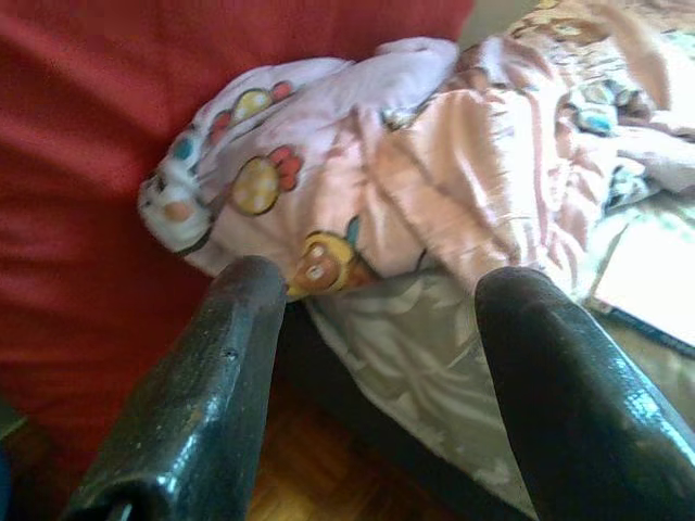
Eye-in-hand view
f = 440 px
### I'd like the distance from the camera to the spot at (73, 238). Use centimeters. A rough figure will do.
approx. 44 centimeters

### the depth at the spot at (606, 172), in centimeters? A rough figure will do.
approx. 45 centimeters

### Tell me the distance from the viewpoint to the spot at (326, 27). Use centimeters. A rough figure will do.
approx. 56 centimeters

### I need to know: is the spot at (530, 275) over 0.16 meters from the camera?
no

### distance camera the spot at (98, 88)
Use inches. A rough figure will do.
approx. 15 inches

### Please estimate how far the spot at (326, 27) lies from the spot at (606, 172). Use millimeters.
approx. 382 millimeters

